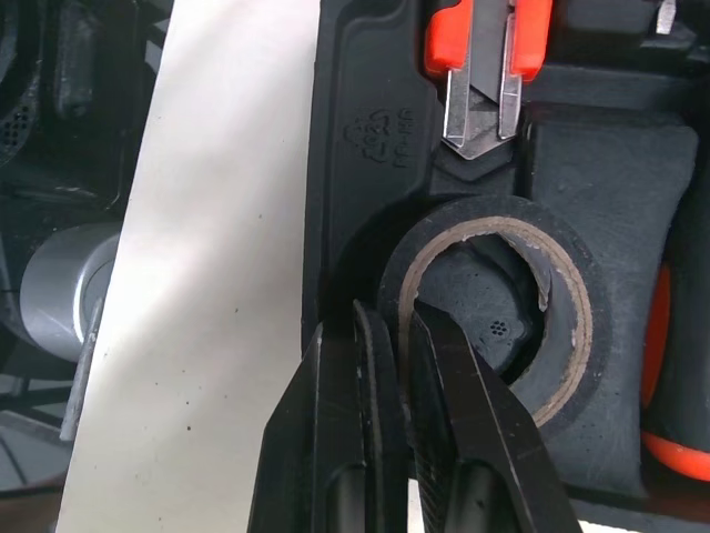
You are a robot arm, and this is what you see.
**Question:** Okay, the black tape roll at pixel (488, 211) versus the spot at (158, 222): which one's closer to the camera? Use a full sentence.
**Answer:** In the comparison between the black tape roll at pixel (488, 211) and the spot at (158, 222), the closer to the camera is the black tape roll at pixel (488, 211).

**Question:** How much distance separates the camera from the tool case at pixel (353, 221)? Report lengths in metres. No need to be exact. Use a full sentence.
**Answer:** The distance from the camera to the tool case at pixel (353, 221) is 0.10 metres.

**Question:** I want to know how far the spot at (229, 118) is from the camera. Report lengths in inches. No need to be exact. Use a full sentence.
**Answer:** The spot at (229, 118) sits 5 inches from the camera.

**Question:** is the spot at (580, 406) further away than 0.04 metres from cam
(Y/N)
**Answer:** Y

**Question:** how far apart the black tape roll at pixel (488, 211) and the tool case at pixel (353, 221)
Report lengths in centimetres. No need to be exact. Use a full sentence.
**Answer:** Measured point to point, the black tape roll at pixel (488, 211) and the tool case at pixel (353, 221) are 3 centimetres apart.

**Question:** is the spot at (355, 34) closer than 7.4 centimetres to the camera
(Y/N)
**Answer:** N

